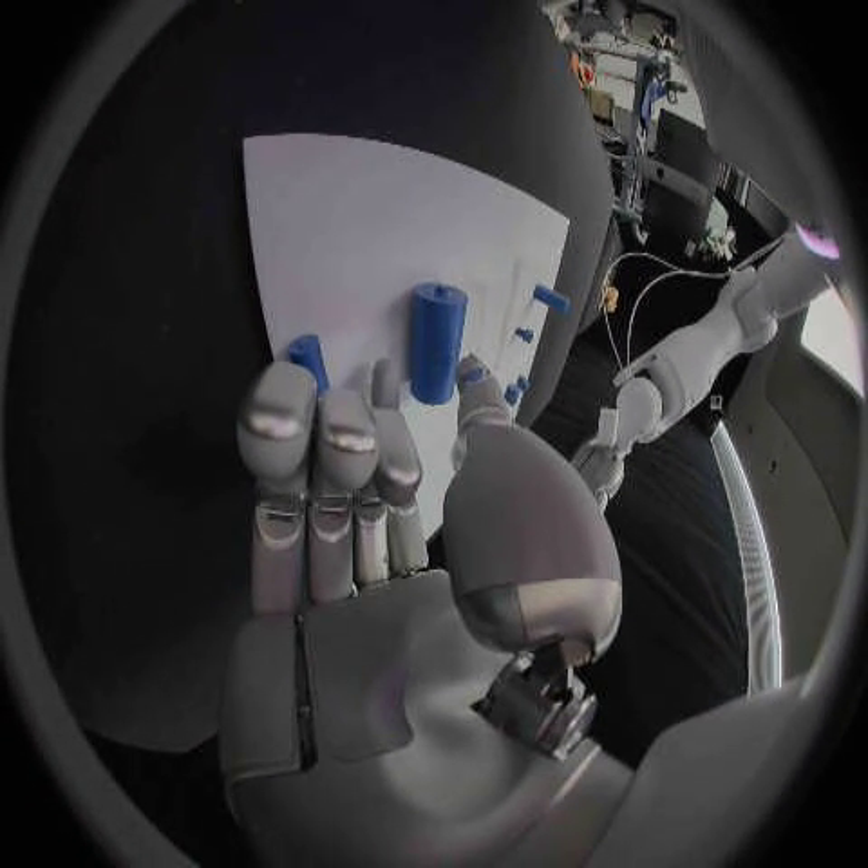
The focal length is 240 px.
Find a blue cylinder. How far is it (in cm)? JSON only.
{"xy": [438, 311], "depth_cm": 12.7}
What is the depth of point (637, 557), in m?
0.815
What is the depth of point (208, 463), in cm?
9.3
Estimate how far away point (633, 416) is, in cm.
30.9
